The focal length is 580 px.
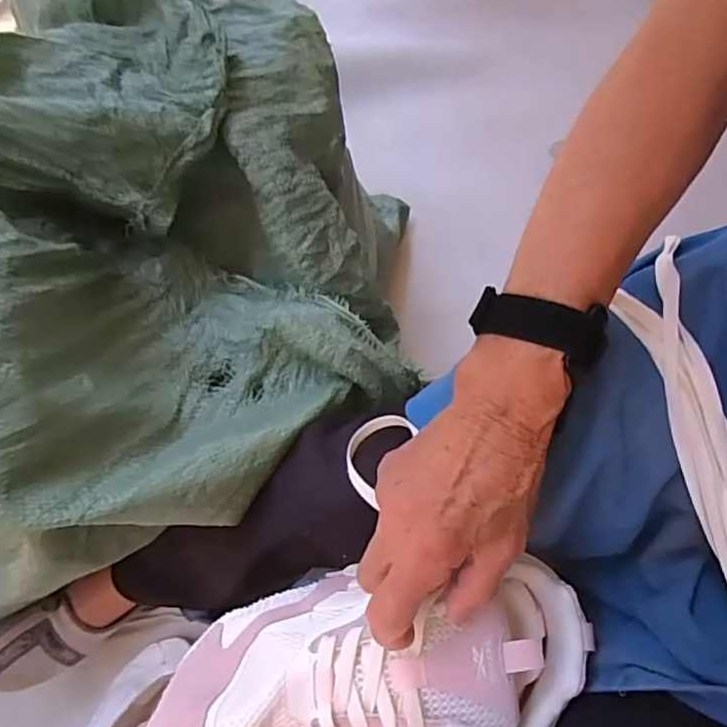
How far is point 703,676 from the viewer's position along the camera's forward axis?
0.923ft

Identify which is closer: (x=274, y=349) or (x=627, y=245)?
(x=627, y=245)

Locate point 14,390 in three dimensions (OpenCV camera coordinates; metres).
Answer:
(-0.186, 0.017, 0.345)

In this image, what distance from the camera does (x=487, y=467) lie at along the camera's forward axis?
10.34 inches

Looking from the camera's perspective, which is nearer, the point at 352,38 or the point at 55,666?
the point at 55,666

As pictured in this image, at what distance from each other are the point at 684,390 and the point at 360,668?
0.766 ft

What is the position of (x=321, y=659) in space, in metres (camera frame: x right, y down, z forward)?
(-0.020, 0.157, 0.304)

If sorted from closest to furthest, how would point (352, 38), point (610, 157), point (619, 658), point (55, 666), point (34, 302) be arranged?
point (610, 157), point (619, 658), point (34, 302), point (55, 666), point (352, 38)

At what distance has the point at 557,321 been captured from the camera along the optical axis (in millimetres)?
270

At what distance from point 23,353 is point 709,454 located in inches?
15.31

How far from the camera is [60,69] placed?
0.476 m

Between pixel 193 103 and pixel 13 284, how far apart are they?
21.4 cm

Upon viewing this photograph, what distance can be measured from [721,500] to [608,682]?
12.5cm

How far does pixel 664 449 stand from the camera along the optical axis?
1.005 feet

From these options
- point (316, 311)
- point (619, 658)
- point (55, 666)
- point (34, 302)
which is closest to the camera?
point (619, 658)

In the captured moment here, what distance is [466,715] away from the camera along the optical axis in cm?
28.7

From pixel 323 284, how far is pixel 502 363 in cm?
27.7

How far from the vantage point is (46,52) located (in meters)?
0.476

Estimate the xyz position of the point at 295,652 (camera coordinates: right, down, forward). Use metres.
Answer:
(-0.034, 0.155, 0.308)

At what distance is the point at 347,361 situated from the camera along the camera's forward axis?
463 mm

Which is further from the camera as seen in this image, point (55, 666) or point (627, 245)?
point (55, 666)

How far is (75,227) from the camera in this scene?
19.56 inches

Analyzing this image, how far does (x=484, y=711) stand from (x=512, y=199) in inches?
30.74
